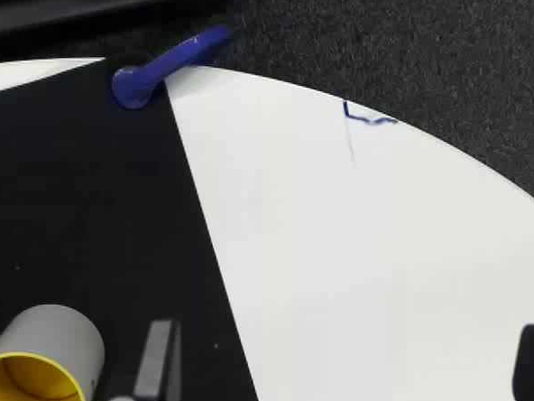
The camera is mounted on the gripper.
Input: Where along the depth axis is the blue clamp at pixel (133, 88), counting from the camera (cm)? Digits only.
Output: 42.8
